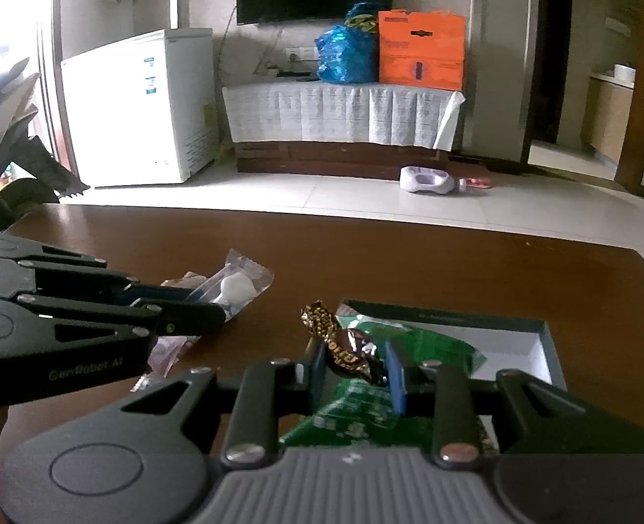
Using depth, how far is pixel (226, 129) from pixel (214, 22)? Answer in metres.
approx. 0.74 m
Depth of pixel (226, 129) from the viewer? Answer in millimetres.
approx. 2192 mm
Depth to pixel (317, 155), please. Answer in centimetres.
approx. 184 cm
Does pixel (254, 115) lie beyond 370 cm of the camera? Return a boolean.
false
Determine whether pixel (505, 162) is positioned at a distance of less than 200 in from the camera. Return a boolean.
true
